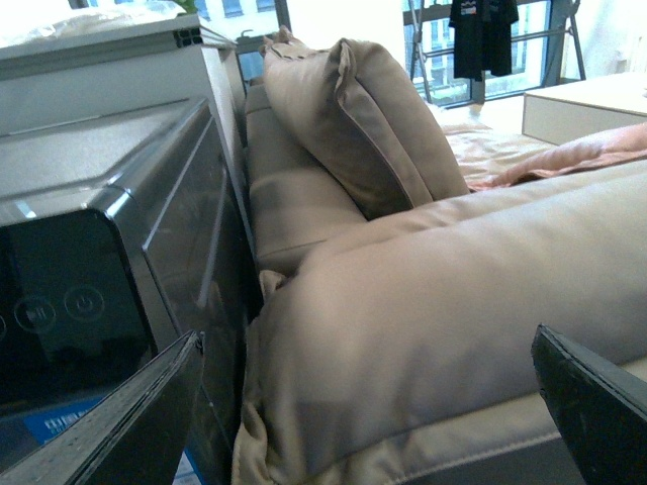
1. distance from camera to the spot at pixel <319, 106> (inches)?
21 in.
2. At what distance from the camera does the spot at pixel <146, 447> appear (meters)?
0.08 m.
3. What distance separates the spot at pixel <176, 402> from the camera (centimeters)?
9 cm.
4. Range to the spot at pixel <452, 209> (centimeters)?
46 cm.
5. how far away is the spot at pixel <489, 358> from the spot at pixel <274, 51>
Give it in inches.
37 in.
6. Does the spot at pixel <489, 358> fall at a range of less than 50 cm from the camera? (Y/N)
Y.
